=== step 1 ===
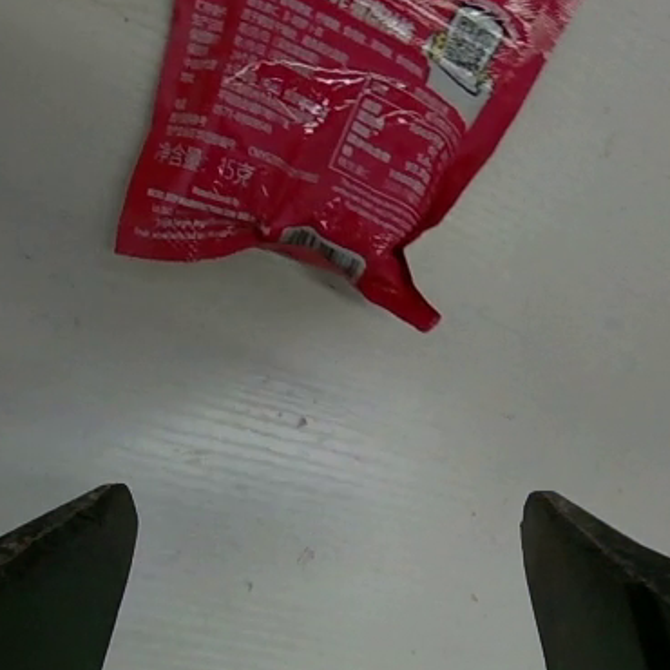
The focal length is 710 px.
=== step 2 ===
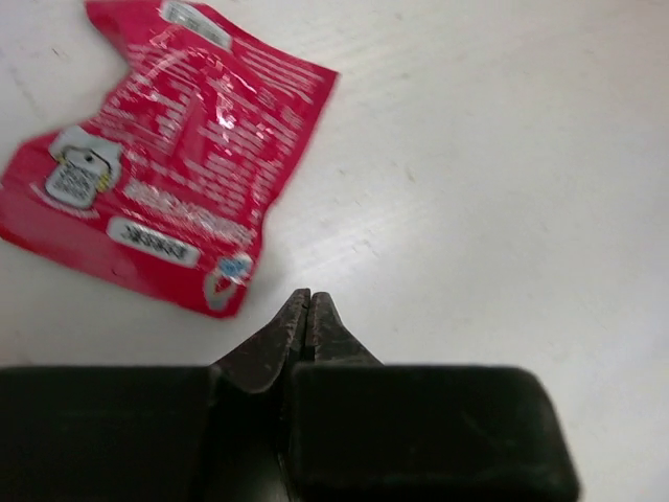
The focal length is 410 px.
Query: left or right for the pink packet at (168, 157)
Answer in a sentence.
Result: The answer is left.
